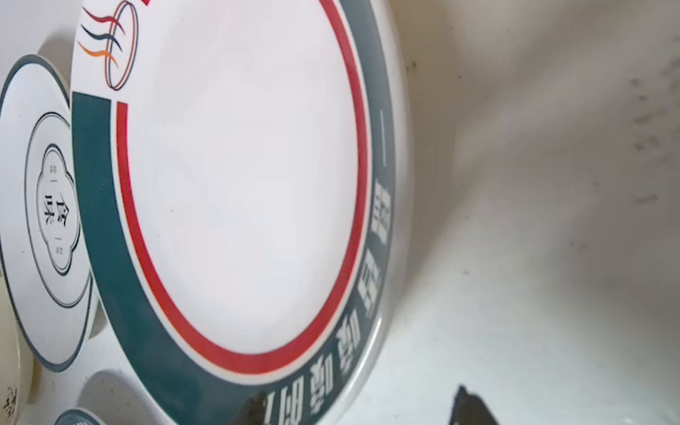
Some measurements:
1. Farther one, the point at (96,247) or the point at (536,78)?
point at (96,247)
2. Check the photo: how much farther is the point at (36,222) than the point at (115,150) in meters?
0.119
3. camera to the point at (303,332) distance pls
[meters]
0.164
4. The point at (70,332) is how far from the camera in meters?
0.322
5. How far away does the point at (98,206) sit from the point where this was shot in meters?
0.244
